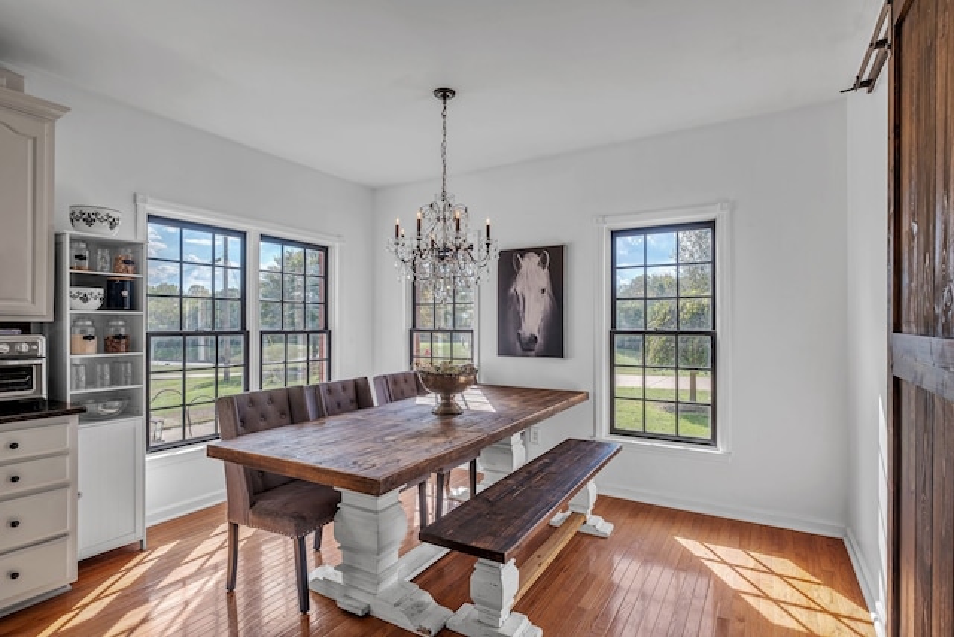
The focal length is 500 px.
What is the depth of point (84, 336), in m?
2.979
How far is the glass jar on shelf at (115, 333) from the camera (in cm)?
314.9
